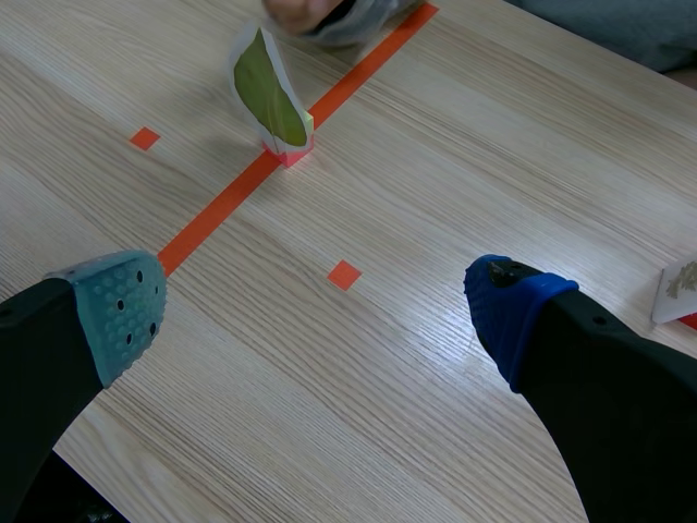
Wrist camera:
Quick check: how far is the point at (368, 133) from the broad leaf card located at (265, 93)? Tell me briefly.
11.0 centimetres or so.
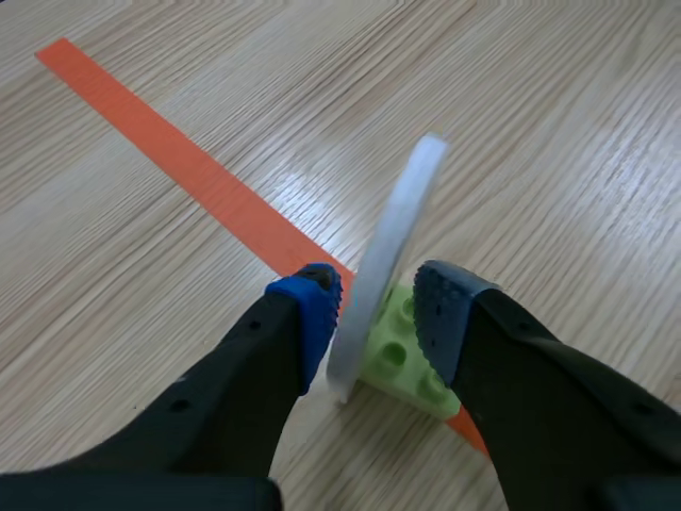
Quick check: how far is the point at (128, 228) from the card located at (387, 257)? Tell me briefly.
14.1 centimetres or so.
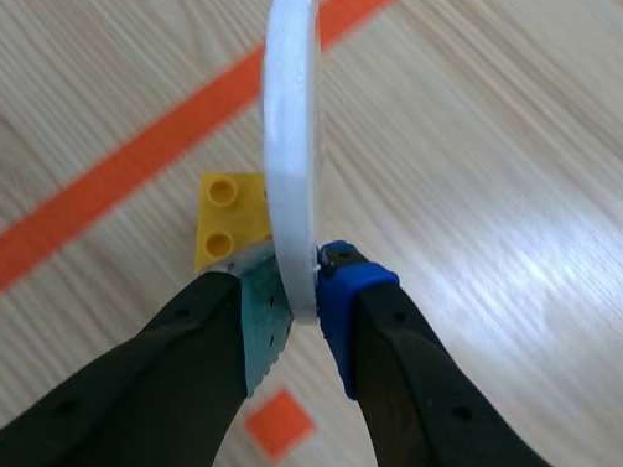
Quick check: how far is the point at (30, 387) from the yellow brick located at (226, 216)? Tell me briefly.
10.6 centimetres or so.
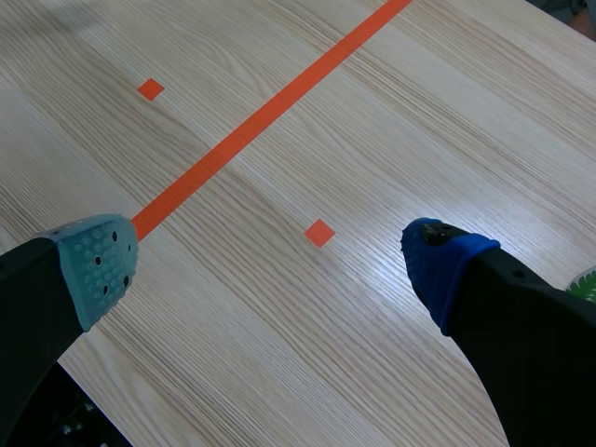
Quick check: how far is the red squares located at (318, 234) from the point at (237, 188)? Tell me briefly.
8.2 centimetres or so.
